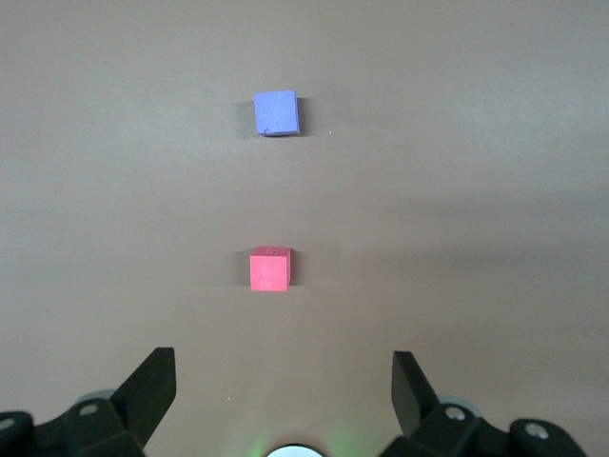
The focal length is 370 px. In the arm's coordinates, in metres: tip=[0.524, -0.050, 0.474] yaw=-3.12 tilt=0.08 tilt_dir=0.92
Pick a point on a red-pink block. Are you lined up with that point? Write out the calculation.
Red-pink block: pixel (269, 262)
Going straight down, the gripper lands at: (315, 226)
Offset right in the picture ~ -0.073 m
Offset up in the picture ~ -0.048 m
Picture right, in the arm's axes = (cos(yaw), sin(yaw)) = (cos(-3.12), sin(-3.12)) = (-1.000, -0.022)
Picture up, in the arm's axes = (-sin(yaw), cos(yaw)) = (0.022, -1.000)
Move = offset right * picture right + offset up * picture up = -0.073 * (-1.000, -0.022) + (-0.048) * (0.022, -1.000) = (0.072, 0.050) m
New position = tip + move = (0.524, -0.050) + (0.072, 0.050) = (0.596, 0.000) m
Length of the move = sqrt(0.072**2 + 0.050**2) = 0.088 m
Lined up (within 0.02 m)? 0.088 >= 0.02, so no
